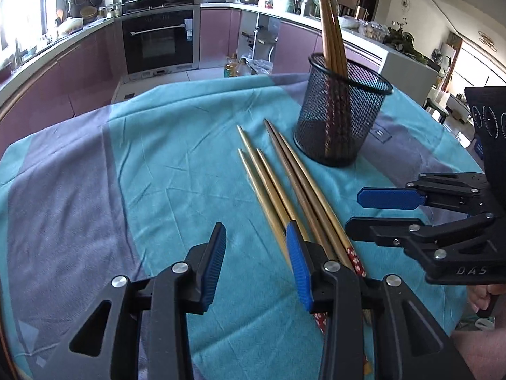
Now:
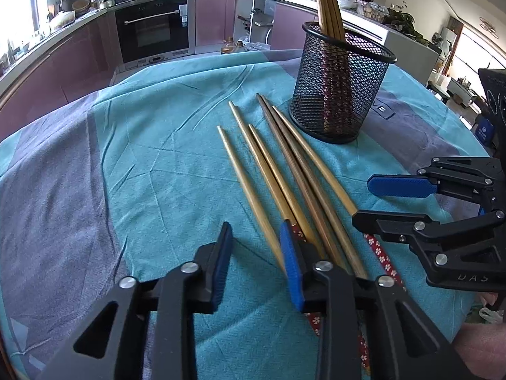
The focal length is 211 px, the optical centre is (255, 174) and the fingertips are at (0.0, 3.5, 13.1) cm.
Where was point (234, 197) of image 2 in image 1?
[245, 216]
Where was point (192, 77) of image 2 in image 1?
[204, 100]
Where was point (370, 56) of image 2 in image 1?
[368, 89]
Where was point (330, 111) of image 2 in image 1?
[331, 138]
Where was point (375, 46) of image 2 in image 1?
[375, 76]
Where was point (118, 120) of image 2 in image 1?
[133, 137]
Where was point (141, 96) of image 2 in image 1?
[156, 116]
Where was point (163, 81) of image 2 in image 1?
[176, 102]
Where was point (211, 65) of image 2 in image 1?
[222, 87]
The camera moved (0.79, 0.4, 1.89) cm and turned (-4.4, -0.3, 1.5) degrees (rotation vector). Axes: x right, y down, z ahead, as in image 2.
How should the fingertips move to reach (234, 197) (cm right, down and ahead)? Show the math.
Same point in image 1: (245, 216)
Lens distortion: small
Without the rotation = (245, 216) rotated by (4.4, 0.3, -1.5) degrees = (247, 200)
Shift in x = 247 - 234 = 13 px
Pixels from centre = 247 - 255 = -8 px
Depth = (focal length * move right - pixels from centre * move ahead) / shift = (211 * 0.79 - (-8) * 1.89) / 13 = (166.69 - (-15.12)) / 13 = 181.81 / 13 = 14.0 cm
Right of the camera = (x - centre x) * depth / focal length = (234 - 255) * 14.0 / 211 = -1.4 cm
Down from the camera = (y - centre y) * depth / focal length = (197 - 174) * 14.0 / 211 = 1.5 cm
From the fingertips = (right, down, depth) - fingertips = (-1.4, 1.5, 14.0) - (0.0, 3.5, 13.1) = (-1.4, -2.0, 0.9) cm
Is that point where the fingertips would close? maybe
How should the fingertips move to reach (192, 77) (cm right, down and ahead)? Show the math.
Same point in image 1: (204, 100)
Lens distortion: too large to triangulate
Estimated depth ≈ 22.8 cm
Right of the camera ≈ -7.6 cm
Down from the camera ≈ -11.7 cm
From the fingertips = (right, down, depth) - fingertips = (-7.6, -11.7, 22.8) - (0.0, 3.5, 13.1) = (-7.6, -15.2, 9.7) cm
Is that point where the fingertips would close? no
